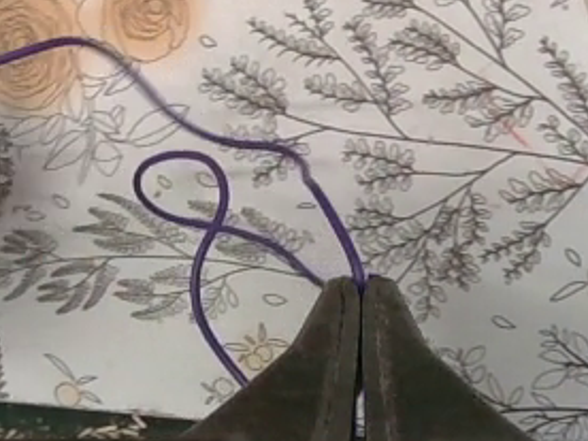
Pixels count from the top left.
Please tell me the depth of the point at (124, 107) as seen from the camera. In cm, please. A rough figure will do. 24 centimetres
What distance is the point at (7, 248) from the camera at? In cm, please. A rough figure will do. 26 centimetres
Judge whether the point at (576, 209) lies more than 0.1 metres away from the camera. Yes
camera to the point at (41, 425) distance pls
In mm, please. 268 millimetres
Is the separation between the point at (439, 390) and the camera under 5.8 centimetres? No
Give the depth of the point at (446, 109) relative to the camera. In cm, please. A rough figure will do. 20 centimetres
